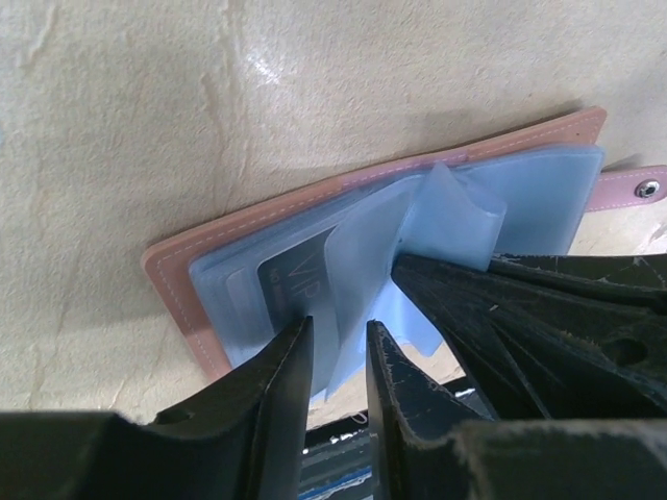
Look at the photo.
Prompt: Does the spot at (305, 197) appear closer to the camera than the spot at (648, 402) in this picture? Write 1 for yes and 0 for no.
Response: 0

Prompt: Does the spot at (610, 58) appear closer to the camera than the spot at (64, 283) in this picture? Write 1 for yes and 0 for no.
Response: 0

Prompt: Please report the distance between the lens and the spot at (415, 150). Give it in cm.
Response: About 13.9 cm.

